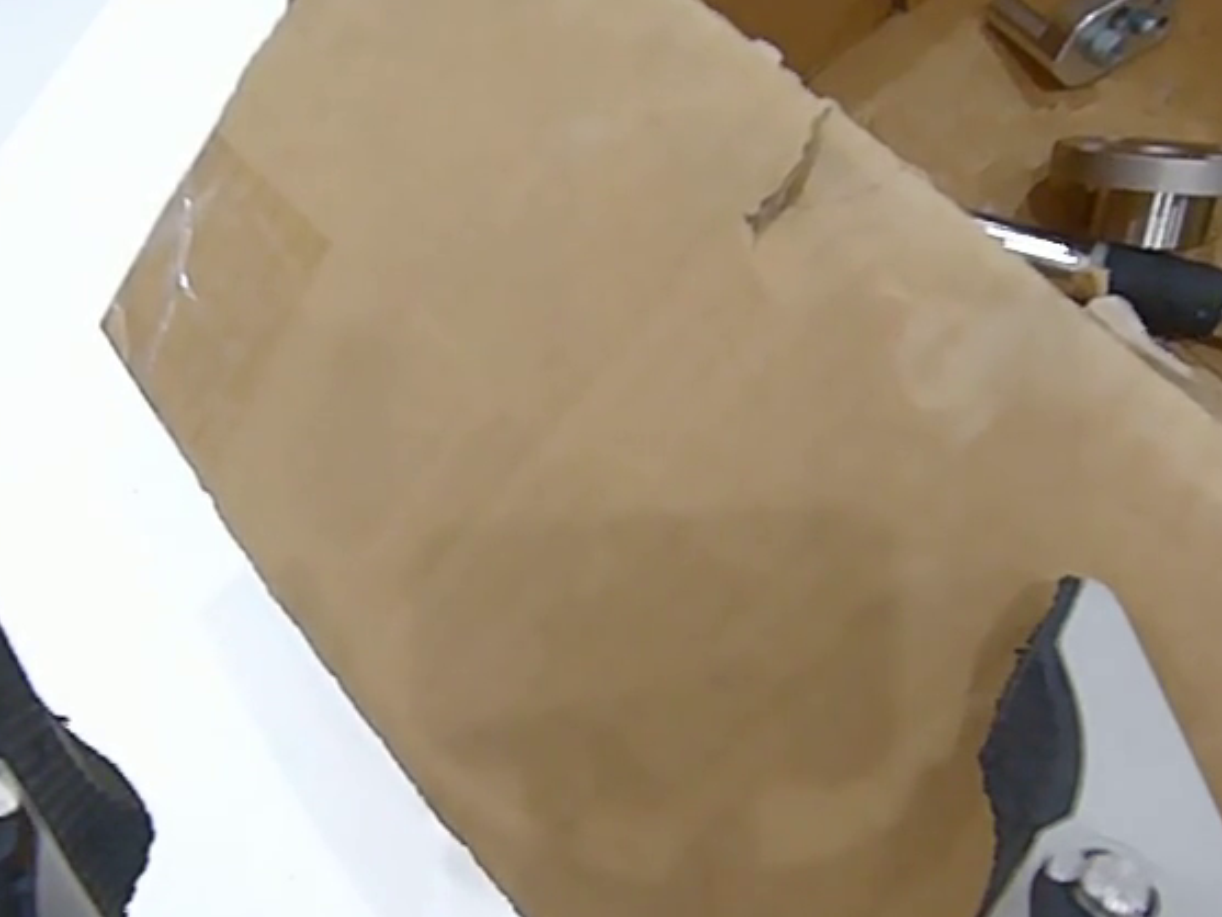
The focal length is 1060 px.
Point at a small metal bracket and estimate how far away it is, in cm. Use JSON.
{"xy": [1122, 14], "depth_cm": 25.8}
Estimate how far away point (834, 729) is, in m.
0.117
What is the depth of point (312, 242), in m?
0.150
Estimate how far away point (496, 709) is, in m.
0.136
